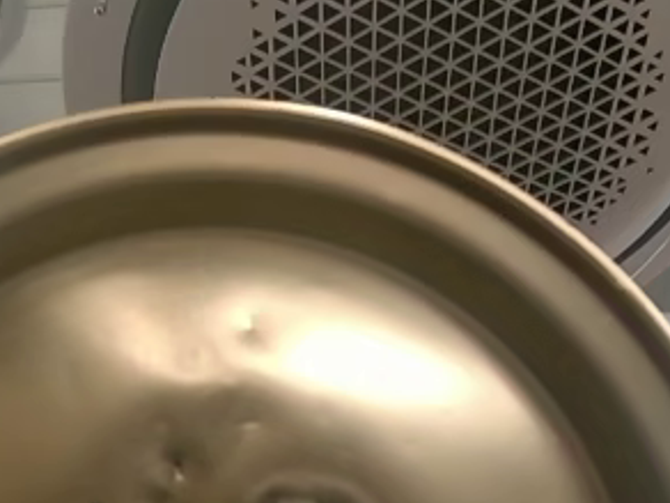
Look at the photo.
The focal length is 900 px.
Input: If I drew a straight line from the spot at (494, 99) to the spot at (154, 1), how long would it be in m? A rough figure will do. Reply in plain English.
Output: About 0.5 m apart.
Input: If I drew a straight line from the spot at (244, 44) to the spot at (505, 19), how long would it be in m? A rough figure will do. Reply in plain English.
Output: About 0.4 m apart.
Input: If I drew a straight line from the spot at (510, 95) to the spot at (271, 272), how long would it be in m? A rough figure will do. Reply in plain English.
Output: About 1.2 m apart.
